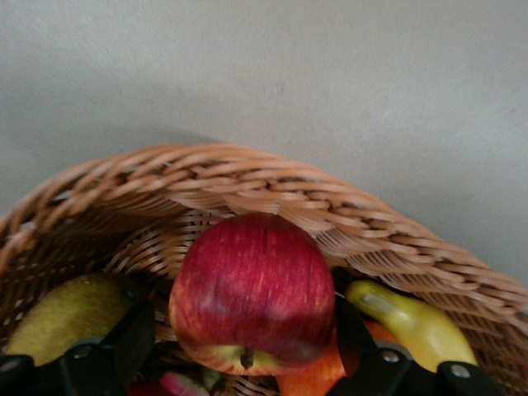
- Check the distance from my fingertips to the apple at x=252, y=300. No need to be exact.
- 2in
